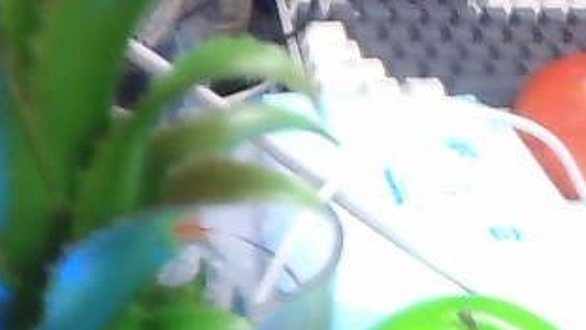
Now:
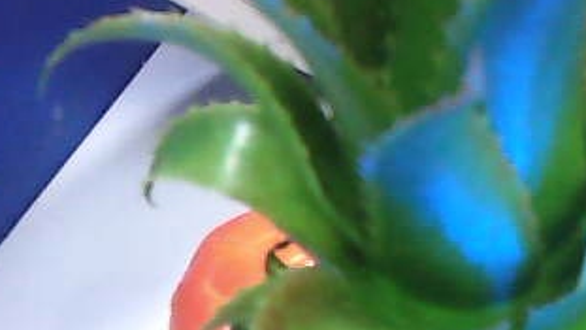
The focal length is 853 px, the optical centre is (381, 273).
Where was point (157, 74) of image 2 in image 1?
out of view
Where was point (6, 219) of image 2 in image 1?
out of view
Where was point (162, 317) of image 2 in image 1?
out of view
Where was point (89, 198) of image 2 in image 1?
out of view
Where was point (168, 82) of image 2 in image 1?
out of view
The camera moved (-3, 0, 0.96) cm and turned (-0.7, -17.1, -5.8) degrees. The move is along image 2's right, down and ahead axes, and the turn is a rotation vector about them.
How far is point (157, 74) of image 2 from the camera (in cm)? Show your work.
Match in image 1: out of view, so can't triangulate
Depth ≈ 46.1 cm
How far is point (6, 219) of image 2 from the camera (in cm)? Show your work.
Match in image 1: out of view, so can't triangulate
Depth ≈ 35.1 cm
